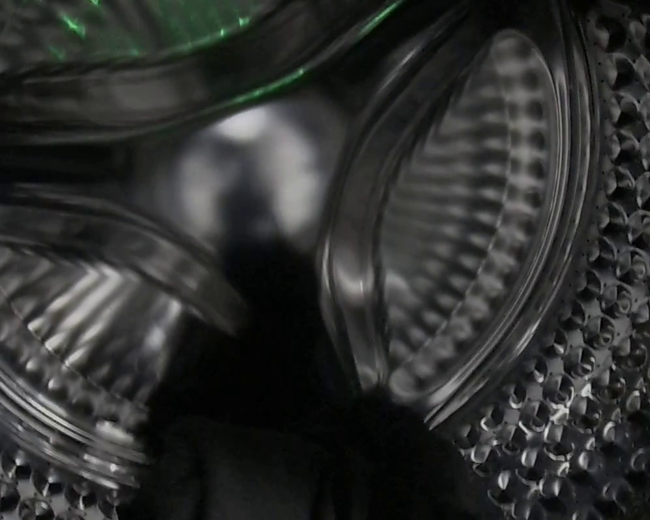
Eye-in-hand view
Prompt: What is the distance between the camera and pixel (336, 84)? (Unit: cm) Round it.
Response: 17 cm

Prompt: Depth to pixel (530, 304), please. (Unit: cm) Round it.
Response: 26 cm

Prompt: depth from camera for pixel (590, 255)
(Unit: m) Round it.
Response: 0.23 m

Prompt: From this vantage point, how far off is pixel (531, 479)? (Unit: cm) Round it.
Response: 19 cm

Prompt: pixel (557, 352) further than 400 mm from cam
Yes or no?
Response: No

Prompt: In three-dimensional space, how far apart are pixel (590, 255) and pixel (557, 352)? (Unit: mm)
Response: 85 mm

